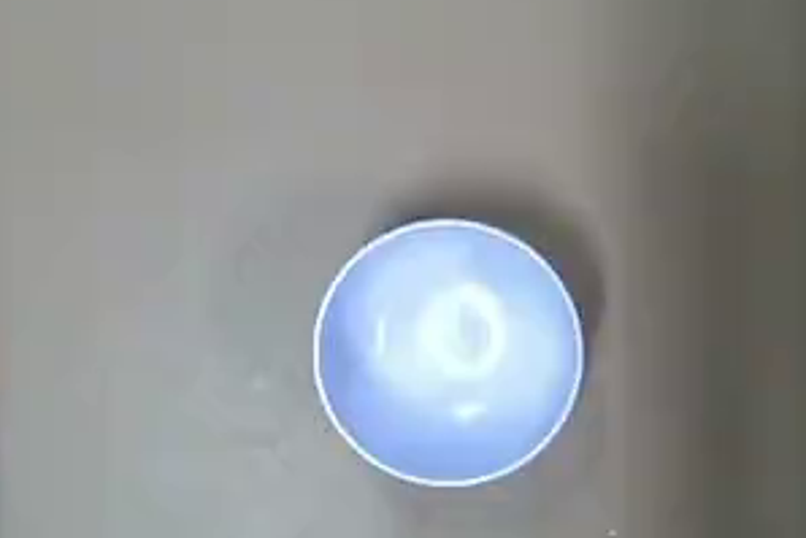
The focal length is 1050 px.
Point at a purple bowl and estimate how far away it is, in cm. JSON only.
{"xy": [450, 347], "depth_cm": 56.7}
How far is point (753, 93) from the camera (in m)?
0.57
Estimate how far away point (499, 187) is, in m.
0.57
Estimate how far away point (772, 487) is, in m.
0.59
